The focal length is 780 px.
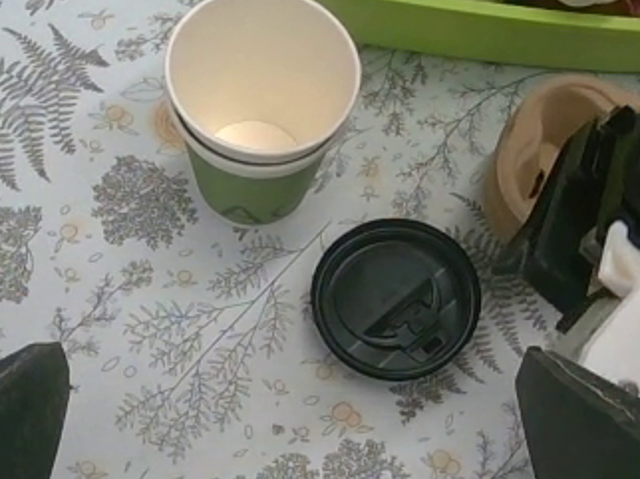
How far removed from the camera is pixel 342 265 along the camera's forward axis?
1.468ft

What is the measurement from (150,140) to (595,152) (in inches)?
10.83

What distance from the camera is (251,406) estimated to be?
1.393 feet

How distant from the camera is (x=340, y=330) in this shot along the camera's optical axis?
0.435 metres

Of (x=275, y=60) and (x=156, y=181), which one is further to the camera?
(x=156, y=181)

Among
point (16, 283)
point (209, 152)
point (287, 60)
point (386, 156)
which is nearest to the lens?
point (209, 152)

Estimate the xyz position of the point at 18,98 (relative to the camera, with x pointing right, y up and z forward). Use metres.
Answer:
(-0.185, 0.086, 0.476)

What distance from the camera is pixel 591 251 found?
24.5 cm

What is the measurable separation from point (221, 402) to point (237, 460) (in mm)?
32

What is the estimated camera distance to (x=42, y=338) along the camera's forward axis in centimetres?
42.5

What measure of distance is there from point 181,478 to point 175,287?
0.106 meters

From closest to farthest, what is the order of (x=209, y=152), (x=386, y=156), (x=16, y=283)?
1. (x=209, y=152)
2. (x=16, y=283)
3. (x=386, y=156)

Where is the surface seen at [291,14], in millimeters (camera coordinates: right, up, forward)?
(-14, 107, 377)

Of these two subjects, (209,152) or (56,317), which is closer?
(209,152)

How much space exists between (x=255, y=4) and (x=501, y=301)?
0.728ft

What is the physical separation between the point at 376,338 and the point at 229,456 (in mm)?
102

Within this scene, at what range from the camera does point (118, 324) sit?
1.419ft

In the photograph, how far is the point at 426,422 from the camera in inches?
17.04

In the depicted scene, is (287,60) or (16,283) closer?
(287,60)

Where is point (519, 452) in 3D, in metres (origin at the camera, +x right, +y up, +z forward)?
(0.111, -0.119, 0.433)

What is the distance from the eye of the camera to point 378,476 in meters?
0.419

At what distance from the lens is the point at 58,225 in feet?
1.475

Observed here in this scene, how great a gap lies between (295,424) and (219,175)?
5.64 inches
